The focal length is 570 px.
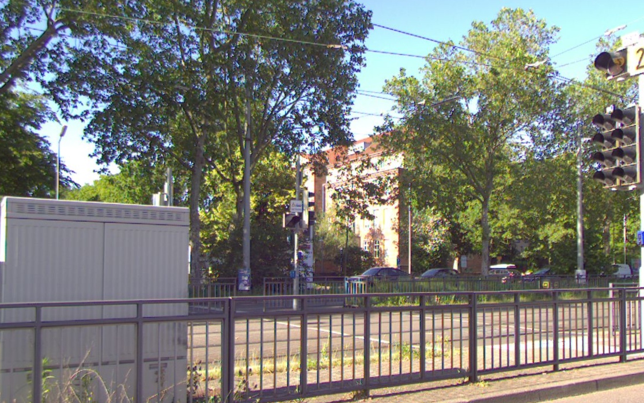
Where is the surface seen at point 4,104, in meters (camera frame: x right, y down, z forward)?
(-21.05, -6.17, 37.34)

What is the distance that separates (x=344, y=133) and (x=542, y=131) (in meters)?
20.0

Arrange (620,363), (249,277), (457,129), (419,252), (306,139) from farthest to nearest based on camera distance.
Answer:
(419,252) → (457,129) → (306,139) → (249,277) → (620,363)

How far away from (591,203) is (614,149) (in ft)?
122

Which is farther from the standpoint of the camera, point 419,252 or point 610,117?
point 419,252

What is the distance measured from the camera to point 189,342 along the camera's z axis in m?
8.87

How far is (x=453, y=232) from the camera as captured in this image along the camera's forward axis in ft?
214

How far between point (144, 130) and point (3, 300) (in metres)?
19.5

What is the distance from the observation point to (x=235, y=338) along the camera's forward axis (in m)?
9.51

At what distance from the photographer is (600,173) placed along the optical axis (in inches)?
341

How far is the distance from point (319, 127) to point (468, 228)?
37451 mm

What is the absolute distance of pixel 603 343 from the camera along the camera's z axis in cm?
860

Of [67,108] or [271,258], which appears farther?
[271,258]

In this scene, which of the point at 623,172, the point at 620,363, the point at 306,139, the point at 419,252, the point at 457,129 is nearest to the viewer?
the point at 620,363

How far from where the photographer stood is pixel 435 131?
1491 inches

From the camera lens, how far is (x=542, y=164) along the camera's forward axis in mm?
43775

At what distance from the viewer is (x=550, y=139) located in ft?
151

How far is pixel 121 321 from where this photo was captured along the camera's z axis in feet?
14.1

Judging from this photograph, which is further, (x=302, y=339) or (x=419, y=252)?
(x=419, y=252)

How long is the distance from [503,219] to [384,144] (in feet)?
86.7

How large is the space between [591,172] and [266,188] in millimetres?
38417

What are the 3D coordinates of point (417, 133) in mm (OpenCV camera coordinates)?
(5515, -3743, 33449)

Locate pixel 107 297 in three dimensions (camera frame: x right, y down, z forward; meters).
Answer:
(-1.59, 0.68, 4.11)
